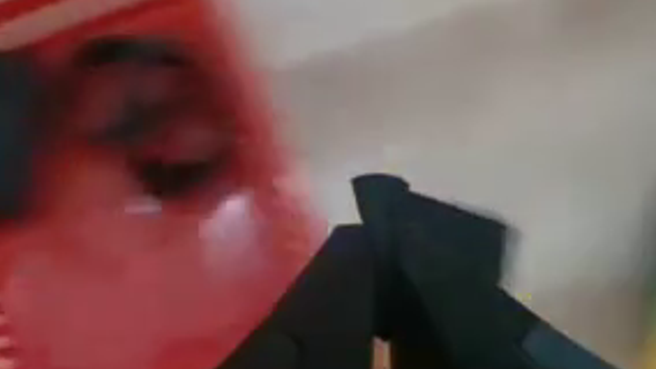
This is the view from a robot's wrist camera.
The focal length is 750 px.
Question: What's the range from the camera to the spot at (488, 102)?
A: 26.4cm
B: 16.8cm
C: 41.6cm
D: 10.7cm
Answer: A

Question: Which one is closer to the lens, the spot at (516, 330) or the spot at (209, 176), in this image?
A: the spot at (209, 176)
B: the spot at (516, 330)
Answer: B

Question: The spot at (502, 307) nearer to the lens than the spot at (3, 358)?
A: Yes
B: No
Answer: A

Question: From the camera, how far is the spot at (636, 217)?
A: 48.0cm
B: 25.9cm
C: 13.9cm
Answer: B

Question: Can you tell how far the spot at (239, 365) is from the camera?
A: 11.8cm
B: 6.7cm
Answer: B

Question: Next, the distance between the spot at (3, 358) and the spot at (516, 330).
A: 13.2cm
B: 19.9cm
Answer: B

